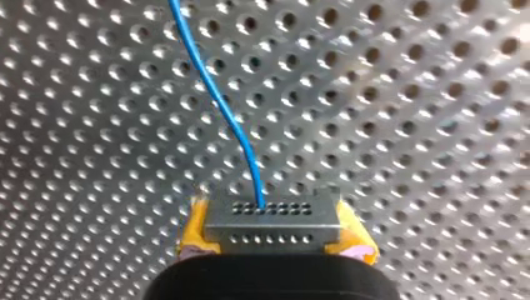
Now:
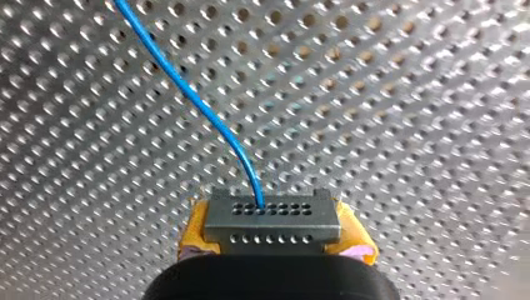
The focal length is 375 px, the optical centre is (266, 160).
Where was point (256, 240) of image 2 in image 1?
moved
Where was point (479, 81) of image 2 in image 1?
out of view
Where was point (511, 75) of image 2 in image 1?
out of view
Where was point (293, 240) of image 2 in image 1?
moved
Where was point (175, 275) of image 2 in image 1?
on the gripper
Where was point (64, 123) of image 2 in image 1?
hidden
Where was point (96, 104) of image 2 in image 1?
hidden
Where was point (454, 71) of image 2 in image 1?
out of view
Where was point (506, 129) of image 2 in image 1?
out of view
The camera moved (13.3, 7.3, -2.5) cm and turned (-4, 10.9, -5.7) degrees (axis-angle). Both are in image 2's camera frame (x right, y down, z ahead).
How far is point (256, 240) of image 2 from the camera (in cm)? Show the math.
Same point in image 1: it moved, so can't triangulate
Depth by eye ≈ 11.4 cm
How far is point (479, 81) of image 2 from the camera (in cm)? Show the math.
Same point in image 1: out of view, so can't triangulate
Depth by eye ≈ 24.1 cm
